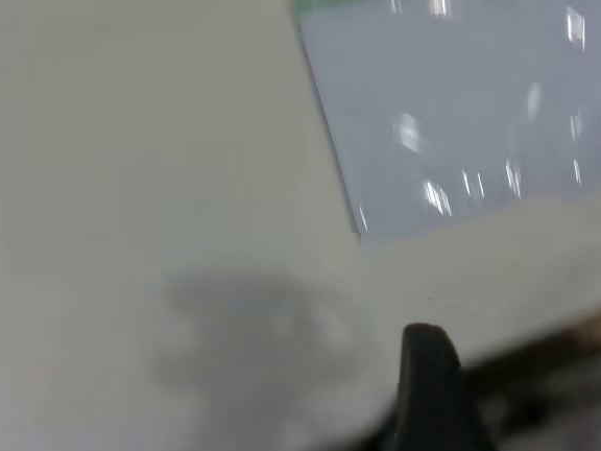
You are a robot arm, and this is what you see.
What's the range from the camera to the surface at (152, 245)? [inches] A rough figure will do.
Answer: 22
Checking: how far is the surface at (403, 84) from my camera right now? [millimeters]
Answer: 575
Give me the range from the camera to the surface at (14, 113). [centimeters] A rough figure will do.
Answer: 56
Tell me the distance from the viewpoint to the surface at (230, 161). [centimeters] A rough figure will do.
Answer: 56
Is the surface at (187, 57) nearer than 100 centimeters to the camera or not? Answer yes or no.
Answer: yes
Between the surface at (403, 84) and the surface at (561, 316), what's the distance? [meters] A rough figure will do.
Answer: 0.25
